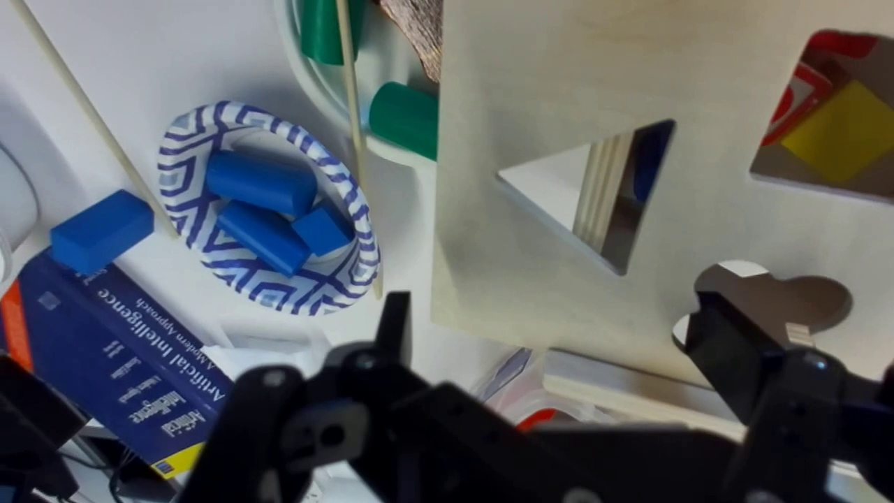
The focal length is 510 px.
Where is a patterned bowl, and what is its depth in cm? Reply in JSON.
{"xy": [330, 283], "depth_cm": 34.8}
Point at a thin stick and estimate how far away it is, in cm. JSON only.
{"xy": [103, 130], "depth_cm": 36.4}
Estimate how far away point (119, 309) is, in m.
0.443
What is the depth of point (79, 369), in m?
0.493
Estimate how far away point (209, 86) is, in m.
0.316
